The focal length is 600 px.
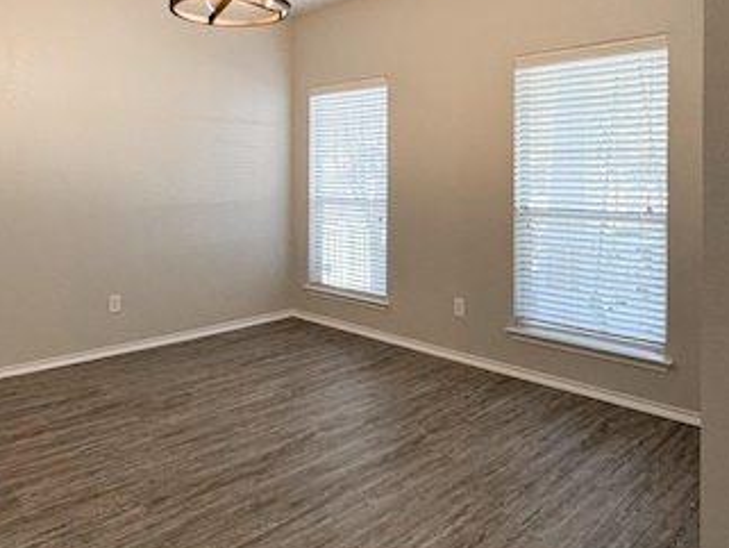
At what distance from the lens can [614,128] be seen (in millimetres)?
3629

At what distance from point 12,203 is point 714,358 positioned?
3923 mm

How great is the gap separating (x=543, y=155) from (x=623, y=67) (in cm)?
68

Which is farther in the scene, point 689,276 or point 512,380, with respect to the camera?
point 512,380

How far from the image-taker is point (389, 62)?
4612 millimetres

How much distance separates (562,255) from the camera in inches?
155

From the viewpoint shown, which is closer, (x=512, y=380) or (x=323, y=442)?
(x=323, y=442)

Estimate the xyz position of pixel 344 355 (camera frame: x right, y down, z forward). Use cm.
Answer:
(-18, 58, 454)

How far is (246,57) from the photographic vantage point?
497cm

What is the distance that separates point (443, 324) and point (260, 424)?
5.79 feet

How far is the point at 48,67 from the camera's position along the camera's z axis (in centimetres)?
382

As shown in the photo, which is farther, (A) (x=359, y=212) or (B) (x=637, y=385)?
(A) (x=359, y=212)

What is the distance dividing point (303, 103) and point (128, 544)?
4.03 meters

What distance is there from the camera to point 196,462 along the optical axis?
2827 mm

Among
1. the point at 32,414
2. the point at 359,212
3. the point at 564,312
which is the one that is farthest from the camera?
the point at 359,212

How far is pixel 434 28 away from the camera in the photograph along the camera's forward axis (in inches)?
169

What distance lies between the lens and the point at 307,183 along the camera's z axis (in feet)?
17.8

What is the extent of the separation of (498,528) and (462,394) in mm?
1422

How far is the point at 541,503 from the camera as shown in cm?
262

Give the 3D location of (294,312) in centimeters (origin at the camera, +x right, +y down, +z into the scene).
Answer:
(-70, 34, 569)

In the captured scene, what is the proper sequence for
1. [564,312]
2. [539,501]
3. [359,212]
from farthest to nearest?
1. [359,212]
2. [564,312]
3. [539,501]

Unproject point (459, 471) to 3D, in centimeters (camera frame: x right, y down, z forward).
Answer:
(40, 86, 284)

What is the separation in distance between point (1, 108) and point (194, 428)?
245 cm
